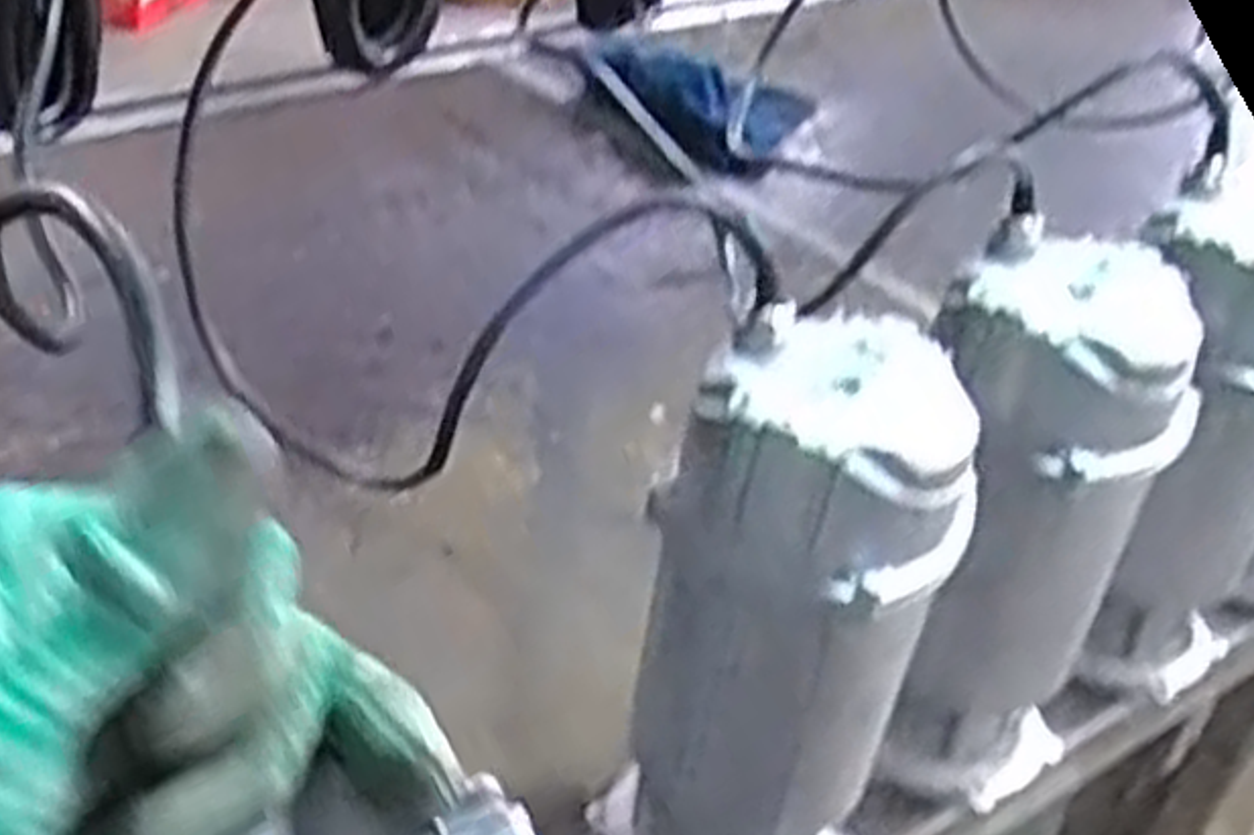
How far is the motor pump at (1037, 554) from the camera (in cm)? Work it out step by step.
Edge pixels: (1064, 237), (988, 811)
True size ≈ 30.7 cm
Size in the image = √((1064 − 988)² + (811 − 237)²) = 579 px
Focal length ≈ 1560 px
Distance from the camera = focal length × true size ÷ size in the image = 1560 × 30.7 ÷ 579 = 82.7 cm
